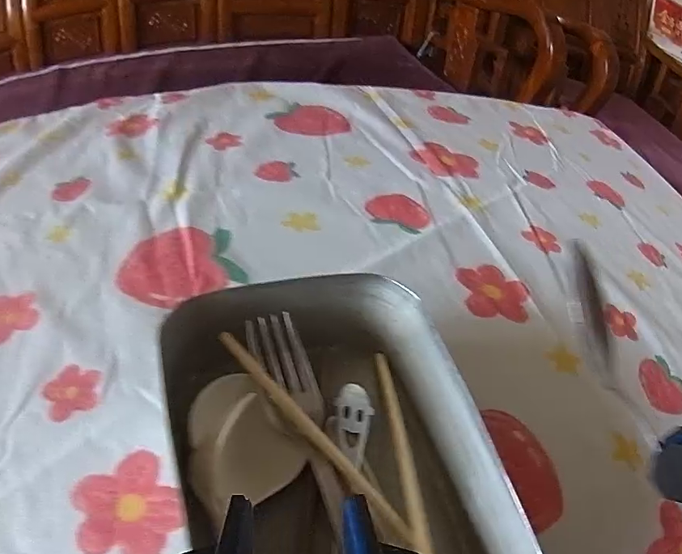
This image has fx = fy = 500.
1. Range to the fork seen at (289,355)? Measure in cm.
I'd estimate 23.3 centimeters.
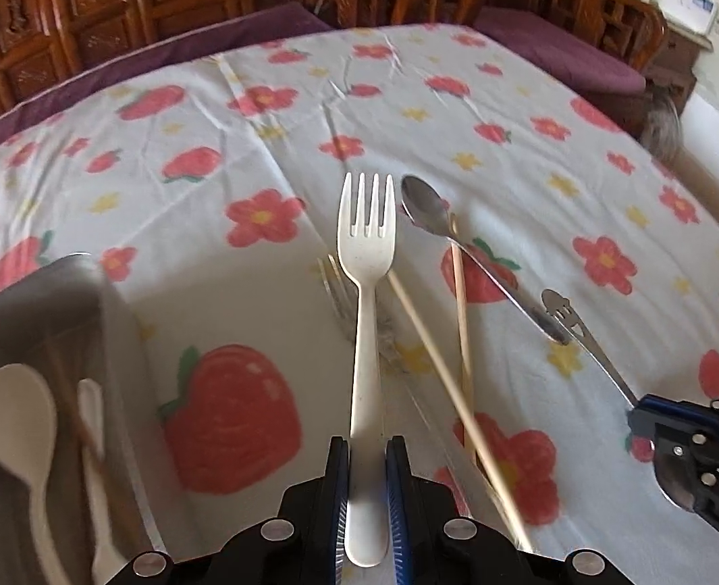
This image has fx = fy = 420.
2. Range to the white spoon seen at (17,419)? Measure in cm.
I'd estimate 15.9 centimeters.
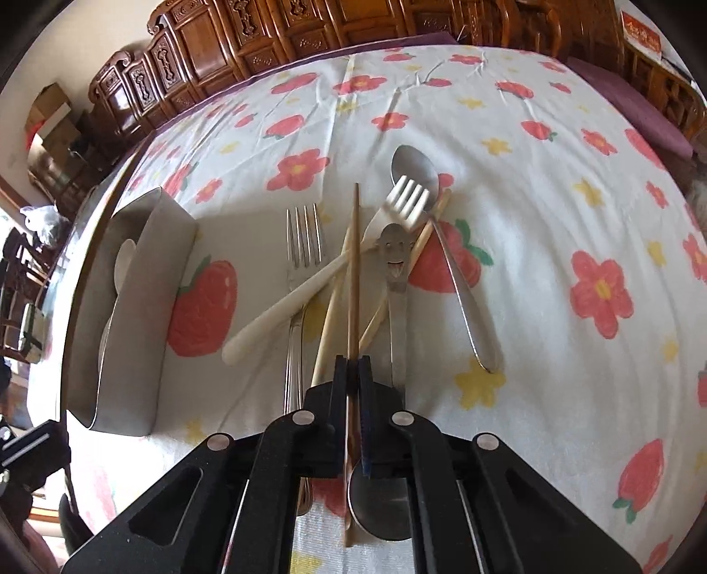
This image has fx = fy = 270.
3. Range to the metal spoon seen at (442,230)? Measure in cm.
I'd estimate 15.3 centimeters.
